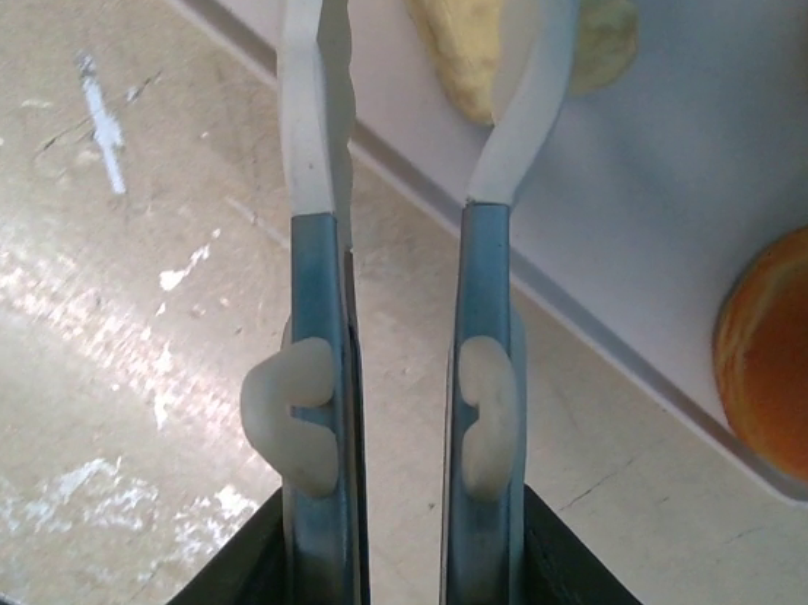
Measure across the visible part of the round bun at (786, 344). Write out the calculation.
Actual size ≈ 8.3 cm
Edges: (786, 235), (786, 473)
Size in the image = 473 - 235 = 238 px
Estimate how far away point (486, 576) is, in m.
0.070
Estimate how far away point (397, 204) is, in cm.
18.1
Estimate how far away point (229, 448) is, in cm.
19.4
